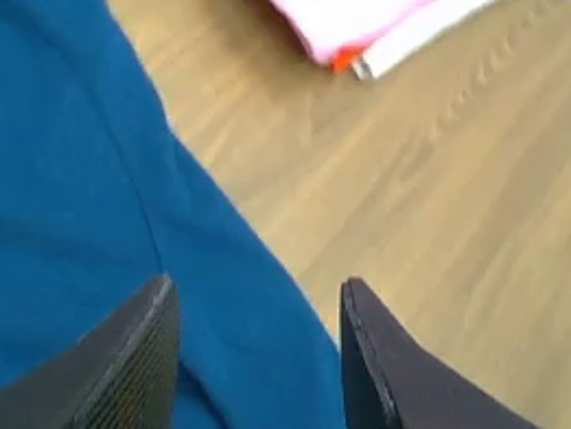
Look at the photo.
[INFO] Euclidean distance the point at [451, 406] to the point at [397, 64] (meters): 0.483
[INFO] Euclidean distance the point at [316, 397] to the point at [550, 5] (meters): 0.404
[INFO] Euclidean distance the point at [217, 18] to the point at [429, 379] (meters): 0.421
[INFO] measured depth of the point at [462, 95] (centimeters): 57.8
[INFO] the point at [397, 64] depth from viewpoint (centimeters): 55.5
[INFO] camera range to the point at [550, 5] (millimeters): 668
